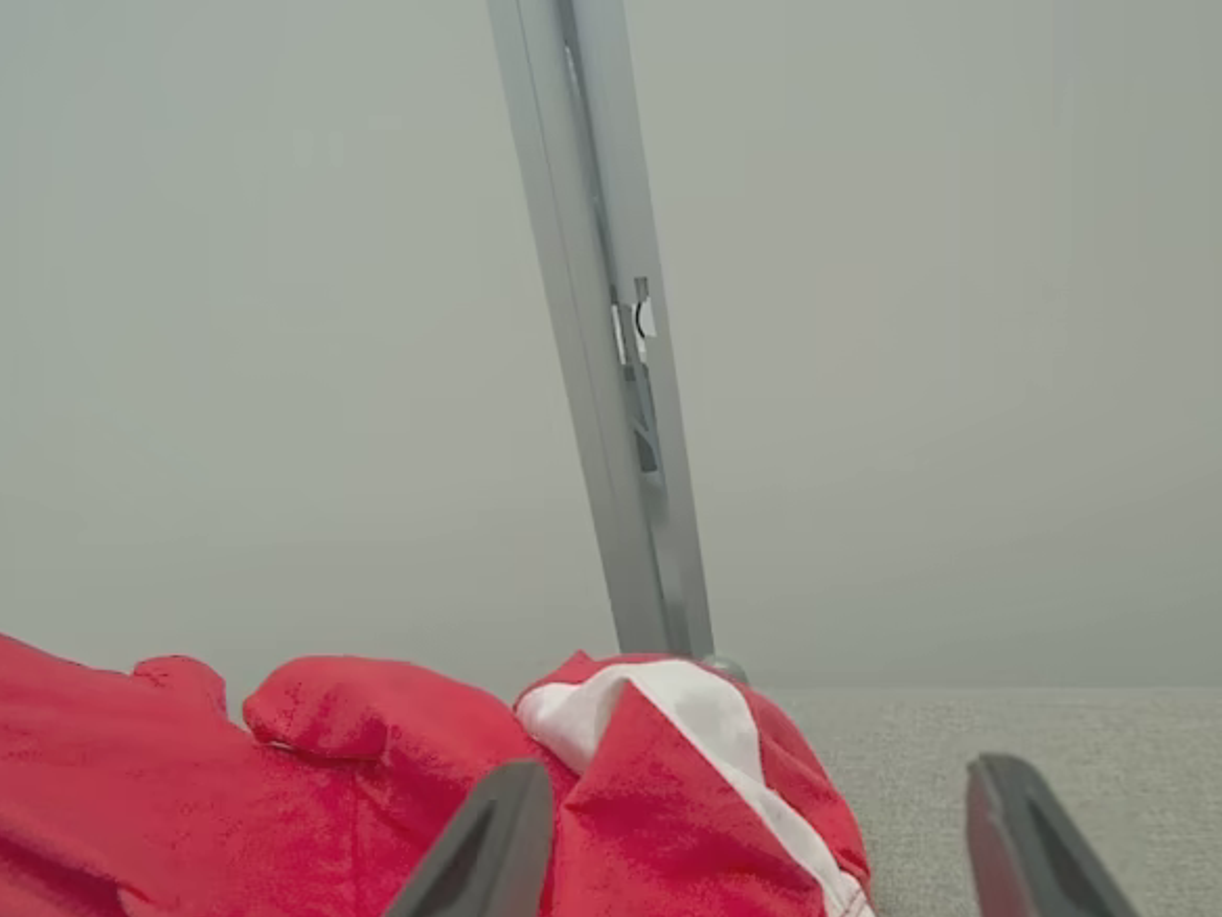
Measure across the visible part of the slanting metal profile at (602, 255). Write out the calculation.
Actual span ≈ 7.5 cm
Edge pixels: (541, 267), (658, 246)
Span in pixels = sqrt((658 - 541)^2 + (267 - 246)^2) = 119 px
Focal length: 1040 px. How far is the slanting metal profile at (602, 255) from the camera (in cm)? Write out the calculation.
Depth = focal length * actual span / span in pixels = 1040 * 7.5 / 119 = 65.5 cm
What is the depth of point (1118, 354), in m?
0.592
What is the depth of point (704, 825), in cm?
22.3
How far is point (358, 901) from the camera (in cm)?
26.3
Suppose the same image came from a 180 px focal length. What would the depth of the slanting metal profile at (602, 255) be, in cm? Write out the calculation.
Depth = focal length * actual span / span in pixels = 180 * 7.5 / 119 = 11.3 cm
